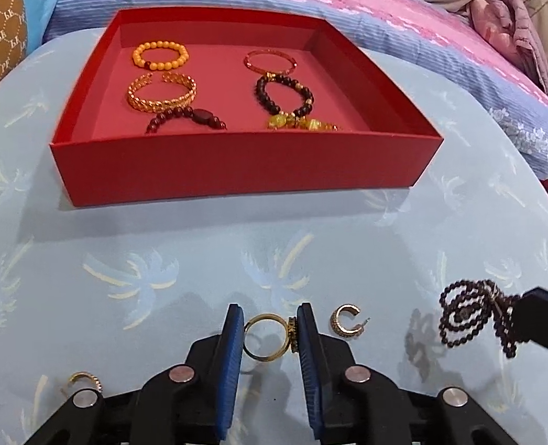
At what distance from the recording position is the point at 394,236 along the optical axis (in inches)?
8.03

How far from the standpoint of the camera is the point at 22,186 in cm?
16.7

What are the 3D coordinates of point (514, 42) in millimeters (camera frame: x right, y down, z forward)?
(816, -612, 733)

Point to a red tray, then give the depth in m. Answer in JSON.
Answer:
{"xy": [237, 168], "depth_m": 0.176}

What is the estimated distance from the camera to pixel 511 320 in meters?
0.105

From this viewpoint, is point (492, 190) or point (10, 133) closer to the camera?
point (10, 133)

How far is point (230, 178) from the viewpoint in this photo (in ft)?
0.597

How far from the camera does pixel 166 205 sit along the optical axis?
18.2cm

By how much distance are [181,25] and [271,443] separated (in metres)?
0.376

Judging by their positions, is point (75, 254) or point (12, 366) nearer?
point (12, 366)

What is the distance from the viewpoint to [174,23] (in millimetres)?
294

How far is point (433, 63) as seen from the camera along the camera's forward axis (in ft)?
1.552

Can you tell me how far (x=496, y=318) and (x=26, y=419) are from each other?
219mm

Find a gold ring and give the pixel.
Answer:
(266, 343)

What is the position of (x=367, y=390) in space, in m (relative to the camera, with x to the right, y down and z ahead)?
(0.023, 0.041, 0.070)

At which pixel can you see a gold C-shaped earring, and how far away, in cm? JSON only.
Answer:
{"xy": [346, 320], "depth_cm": 16.2}

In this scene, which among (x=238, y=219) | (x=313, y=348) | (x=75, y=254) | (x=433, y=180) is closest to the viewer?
(x=313, y=348)

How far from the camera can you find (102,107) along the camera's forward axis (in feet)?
0.738

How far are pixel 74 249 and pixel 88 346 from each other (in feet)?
0.184

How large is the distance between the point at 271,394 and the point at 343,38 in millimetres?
329
